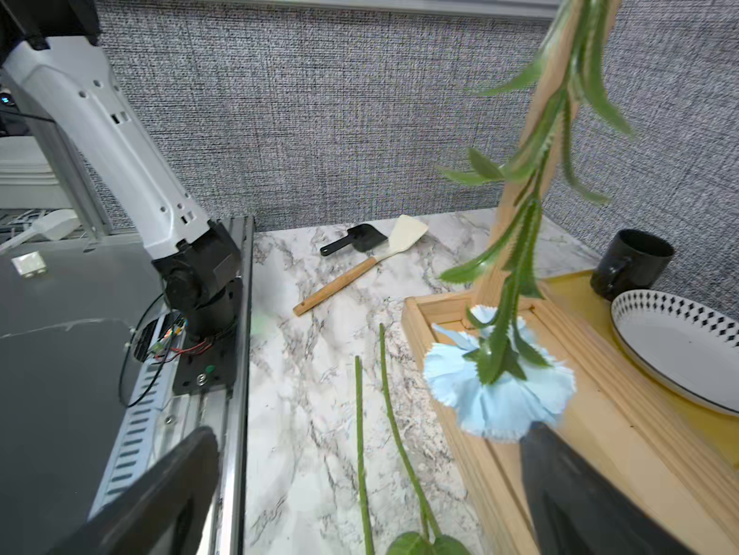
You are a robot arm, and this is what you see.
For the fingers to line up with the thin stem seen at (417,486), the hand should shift 4.9 centimetres to the right.
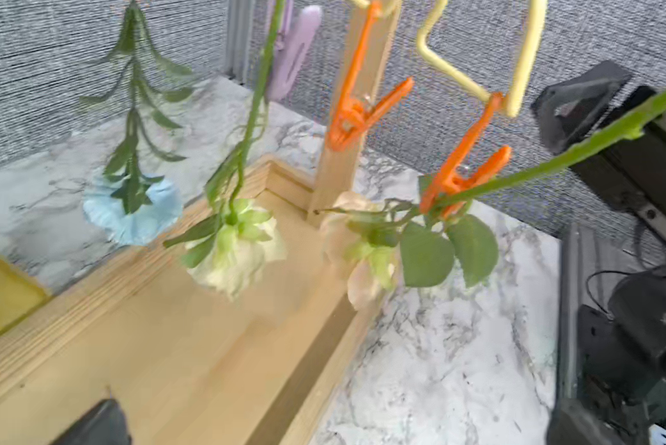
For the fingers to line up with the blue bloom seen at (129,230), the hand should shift 16.2 centimetres to the left.
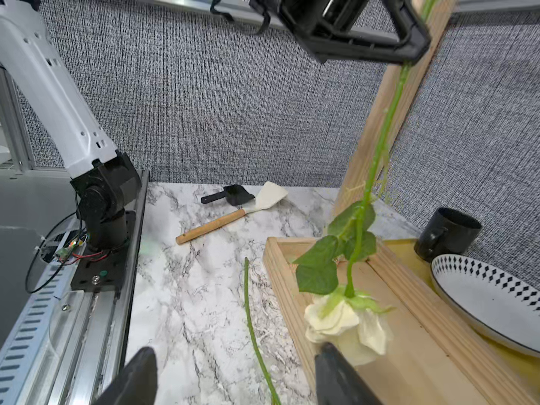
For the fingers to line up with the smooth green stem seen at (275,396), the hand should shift 4.5 centimetres to the right.
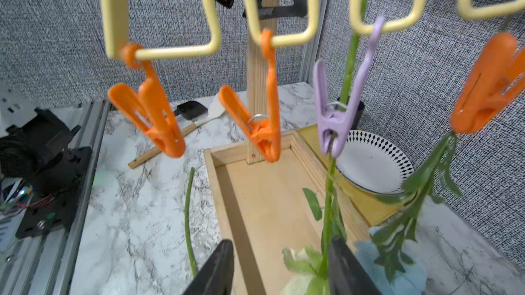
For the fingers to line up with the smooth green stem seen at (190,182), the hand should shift 20.4 centimetres to the left.
